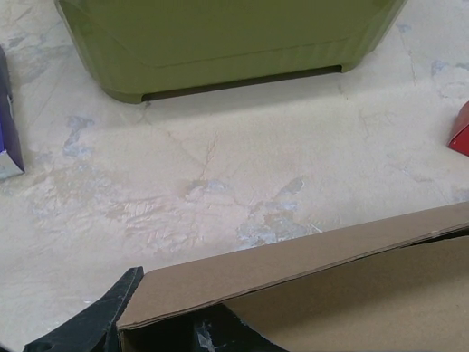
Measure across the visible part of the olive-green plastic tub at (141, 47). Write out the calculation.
Real span ≈ 30.9 cm
Edge pixels: (78, 51), (370, 51)
Span in pixels = 370 - 78 = 292 px
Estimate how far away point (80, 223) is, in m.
0.35
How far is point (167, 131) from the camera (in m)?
0.39
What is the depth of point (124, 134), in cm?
38.9
